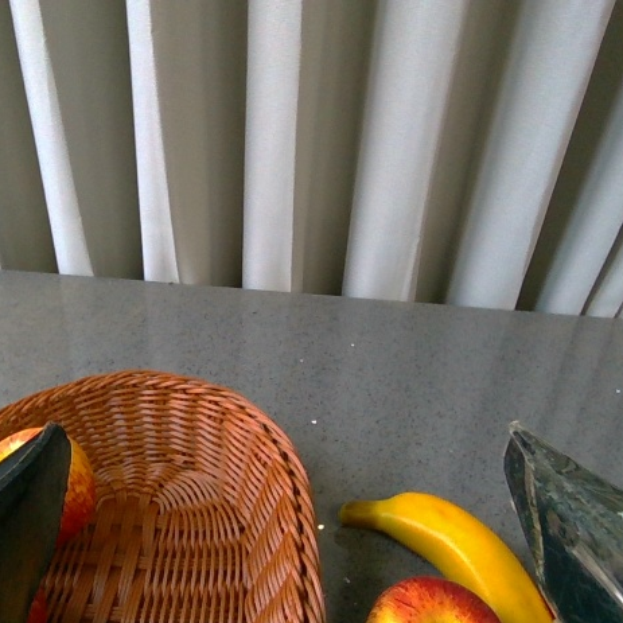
Under 0.1 meters from my fingertips to the sorted apple at pixel (82, 489)? Answer yes or no.
No.
